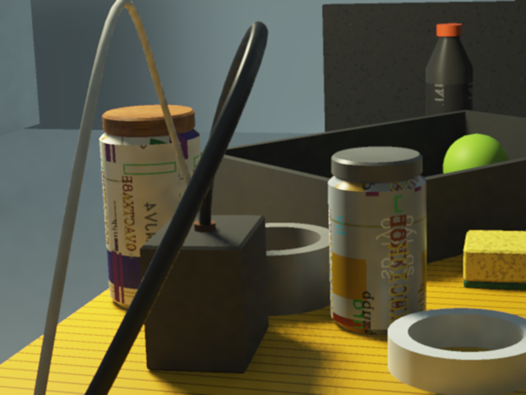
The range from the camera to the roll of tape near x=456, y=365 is 0.710 m.
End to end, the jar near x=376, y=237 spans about 0.137 m.
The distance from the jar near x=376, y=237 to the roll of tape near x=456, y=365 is 0.129 m.
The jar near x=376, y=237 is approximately 0.069 m in width.
